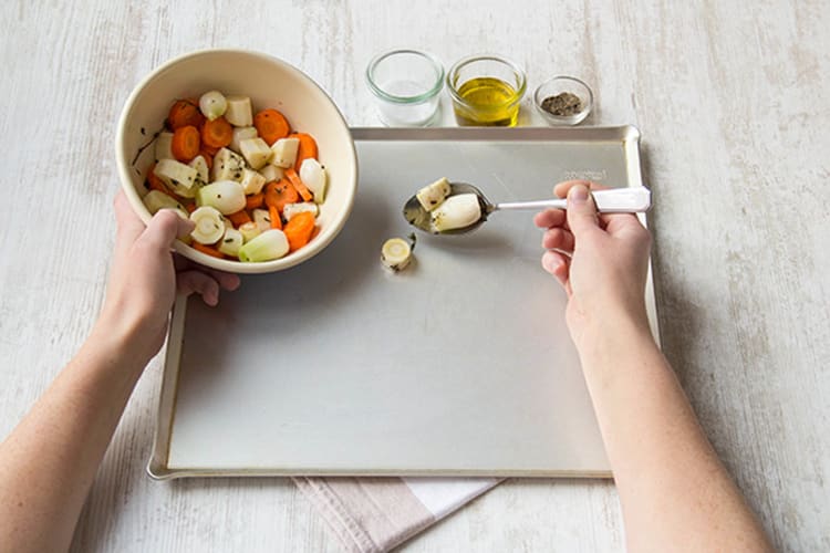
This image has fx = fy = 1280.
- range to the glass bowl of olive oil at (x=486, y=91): 127.3 cm
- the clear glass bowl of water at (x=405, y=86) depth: 128.5 cm
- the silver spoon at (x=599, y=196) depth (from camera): 114.3 cm
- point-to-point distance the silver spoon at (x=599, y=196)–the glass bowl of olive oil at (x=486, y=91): 19.6 cm
